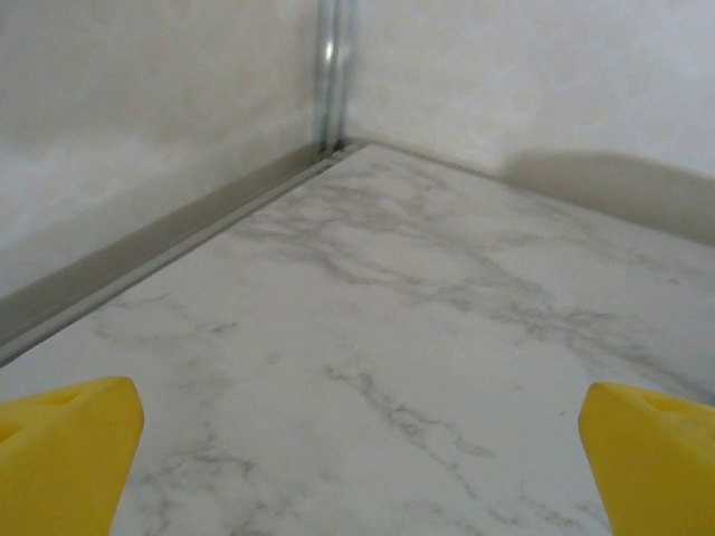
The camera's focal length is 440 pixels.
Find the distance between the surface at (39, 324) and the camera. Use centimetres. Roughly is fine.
about 27 centimetres

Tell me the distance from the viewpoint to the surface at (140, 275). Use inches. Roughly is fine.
about 12 inches

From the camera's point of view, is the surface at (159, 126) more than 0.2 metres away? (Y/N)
Y

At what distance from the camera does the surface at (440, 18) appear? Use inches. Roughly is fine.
about 18 inches

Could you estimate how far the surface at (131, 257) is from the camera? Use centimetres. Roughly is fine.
about 37 centimetres

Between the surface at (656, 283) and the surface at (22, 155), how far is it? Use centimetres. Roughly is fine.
about 46 centimetres

